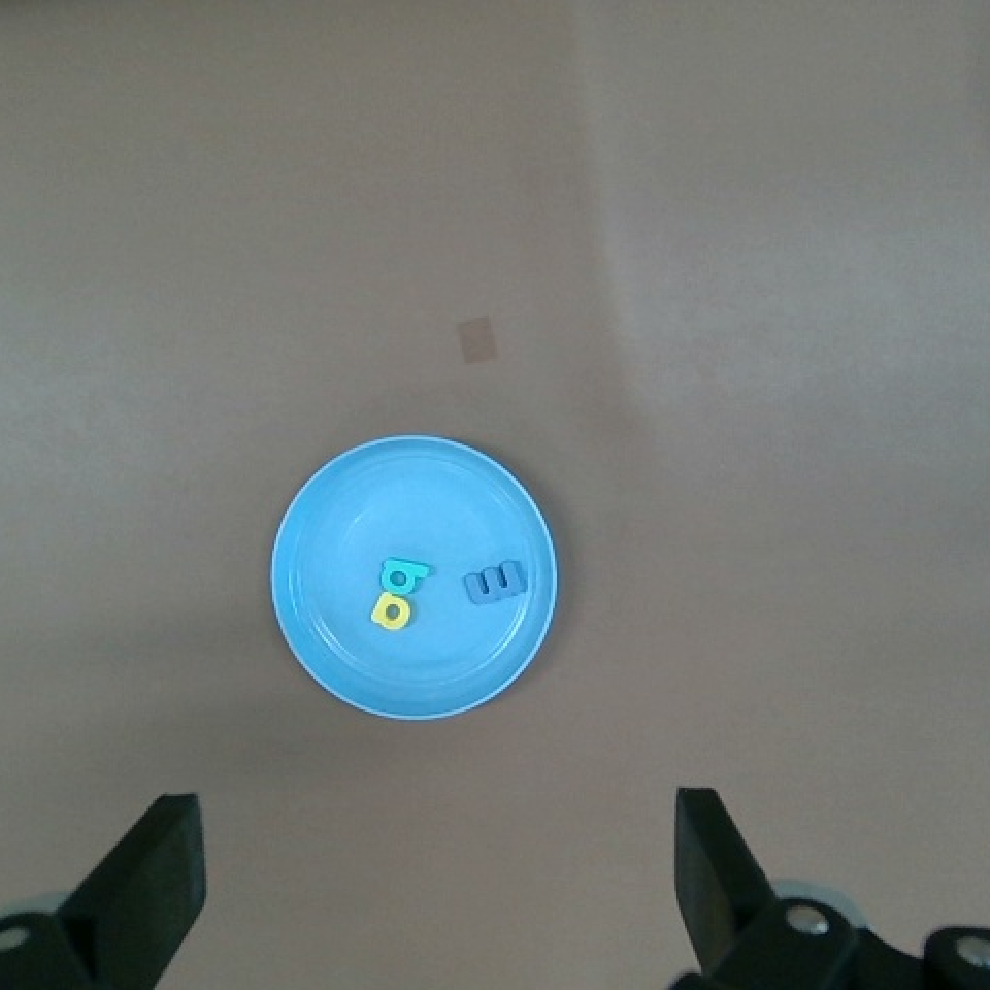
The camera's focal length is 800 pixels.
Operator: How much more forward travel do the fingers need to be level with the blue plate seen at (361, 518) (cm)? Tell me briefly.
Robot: 41 centimeters ahead.
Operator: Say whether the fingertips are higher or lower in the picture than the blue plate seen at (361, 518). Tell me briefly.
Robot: The fingertips are lower in the picture.
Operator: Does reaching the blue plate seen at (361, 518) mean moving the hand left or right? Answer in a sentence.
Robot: The answer is left.
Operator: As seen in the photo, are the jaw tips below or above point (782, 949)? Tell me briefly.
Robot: The jaw tips appear above point (782, 949) in the photo.
